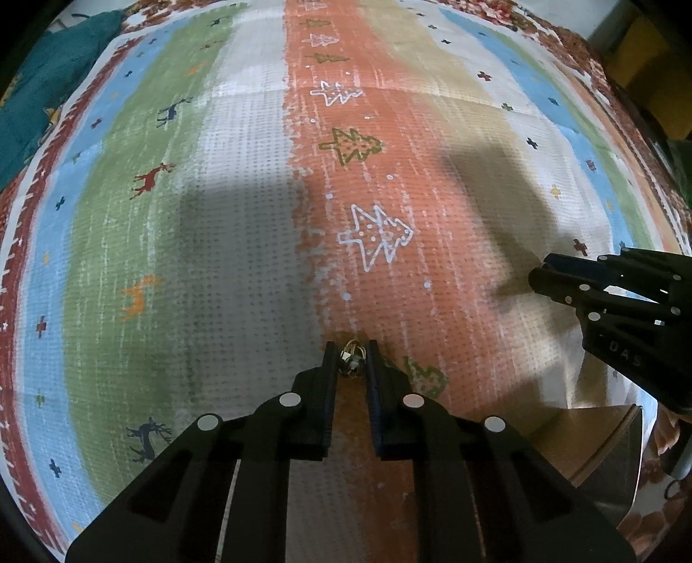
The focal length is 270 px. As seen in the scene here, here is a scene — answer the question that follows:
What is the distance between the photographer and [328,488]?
0.104 meters

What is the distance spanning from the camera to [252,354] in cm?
11.8

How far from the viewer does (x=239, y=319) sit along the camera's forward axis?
12.1cm

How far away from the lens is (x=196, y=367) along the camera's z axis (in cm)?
11.1

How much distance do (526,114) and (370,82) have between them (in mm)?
190

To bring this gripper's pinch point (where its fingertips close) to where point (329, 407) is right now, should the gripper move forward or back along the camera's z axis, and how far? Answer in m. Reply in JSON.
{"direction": "back", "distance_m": 0.052}

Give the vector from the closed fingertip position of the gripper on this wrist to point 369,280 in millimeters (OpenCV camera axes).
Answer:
(10, -38, 5)

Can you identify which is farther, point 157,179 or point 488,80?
point 488,80

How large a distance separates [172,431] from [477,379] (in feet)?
0.545

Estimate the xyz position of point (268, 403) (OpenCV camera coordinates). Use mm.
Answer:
(-25, 36, 74)

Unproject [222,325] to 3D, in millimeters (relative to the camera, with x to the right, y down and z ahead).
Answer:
(-63, 19, 119)

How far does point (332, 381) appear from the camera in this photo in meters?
0.092

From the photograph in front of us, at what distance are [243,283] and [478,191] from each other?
0.163m

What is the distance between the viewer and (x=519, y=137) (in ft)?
0.634

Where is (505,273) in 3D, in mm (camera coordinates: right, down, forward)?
(99, -8, 150)

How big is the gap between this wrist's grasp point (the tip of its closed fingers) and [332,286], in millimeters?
36

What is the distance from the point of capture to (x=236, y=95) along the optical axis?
0.533ft

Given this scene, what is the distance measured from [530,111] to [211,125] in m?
0.340

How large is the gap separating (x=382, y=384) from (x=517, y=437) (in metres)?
0.049

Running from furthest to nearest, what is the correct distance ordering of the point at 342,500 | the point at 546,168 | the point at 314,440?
the point at 546,168 > the point at 342,500 > the point at 314,440

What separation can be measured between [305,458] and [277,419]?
0.015 metres

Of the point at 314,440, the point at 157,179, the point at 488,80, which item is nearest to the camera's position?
the point at 314,440

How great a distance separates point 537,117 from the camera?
21.4 centimetres

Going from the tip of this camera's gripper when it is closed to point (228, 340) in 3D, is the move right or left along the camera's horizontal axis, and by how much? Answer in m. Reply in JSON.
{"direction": "left", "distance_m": 0.059}

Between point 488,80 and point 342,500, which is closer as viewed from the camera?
point 342,500

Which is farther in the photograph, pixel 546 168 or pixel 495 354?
pixel 546 168

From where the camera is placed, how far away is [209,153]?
0.144m
